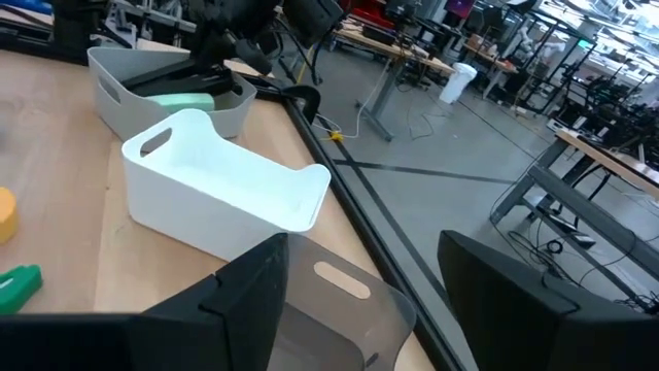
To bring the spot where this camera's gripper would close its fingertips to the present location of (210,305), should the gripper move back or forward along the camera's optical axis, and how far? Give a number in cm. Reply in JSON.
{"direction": "back", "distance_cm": 4.9}

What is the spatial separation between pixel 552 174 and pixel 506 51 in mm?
3258

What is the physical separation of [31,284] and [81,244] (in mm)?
56

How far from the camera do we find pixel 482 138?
14.376ft

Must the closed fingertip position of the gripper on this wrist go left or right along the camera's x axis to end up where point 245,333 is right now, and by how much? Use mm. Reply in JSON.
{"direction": "left", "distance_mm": 28}

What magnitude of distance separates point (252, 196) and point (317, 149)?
0.615 ft

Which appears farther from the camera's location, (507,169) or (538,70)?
(538,70)

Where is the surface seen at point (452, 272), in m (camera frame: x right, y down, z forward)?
(0.034, 0.024, 0.094)

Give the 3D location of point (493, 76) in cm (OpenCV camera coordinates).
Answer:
(253.6, -173.5, 519.2)

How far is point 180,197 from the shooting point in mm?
310

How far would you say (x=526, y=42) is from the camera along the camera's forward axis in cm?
466.1

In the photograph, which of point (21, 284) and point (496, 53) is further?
point (496, 53)

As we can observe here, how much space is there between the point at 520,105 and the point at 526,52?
77.2cm

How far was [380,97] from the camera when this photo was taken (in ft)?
10.27

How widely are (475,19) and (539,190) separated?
319.0 centimetres

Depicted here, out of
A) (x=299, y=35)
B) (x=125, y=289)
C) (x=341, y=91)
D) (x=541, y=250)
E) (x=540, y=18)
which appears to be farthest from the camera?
(x=540, y=18)

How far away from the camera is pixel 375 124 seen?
3.25 meters

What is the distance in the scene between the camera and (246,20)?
469 mm

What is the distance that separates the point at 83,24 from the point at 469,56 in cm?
551.8

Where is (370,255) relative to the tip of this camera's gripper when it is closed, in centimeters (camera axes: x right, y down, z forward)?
(4.0, 7.0, 33.1)

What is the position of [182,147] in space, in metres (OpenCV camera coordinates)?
(-0.180, -0.048, 0.403)

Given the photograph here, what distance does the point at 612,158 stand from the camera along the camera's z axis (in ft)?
6.05

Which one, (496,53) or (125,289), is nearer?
(125,289)

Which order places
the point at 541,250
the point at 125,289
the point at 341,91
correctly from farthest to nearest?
the point at 341,91 → the point at 541,250 → the point at 125,289

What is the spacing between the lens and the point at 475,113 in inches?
204.89

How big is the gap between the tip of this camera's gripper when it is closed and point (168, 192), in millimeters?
257

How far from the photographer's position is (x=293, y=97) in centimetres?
72.5
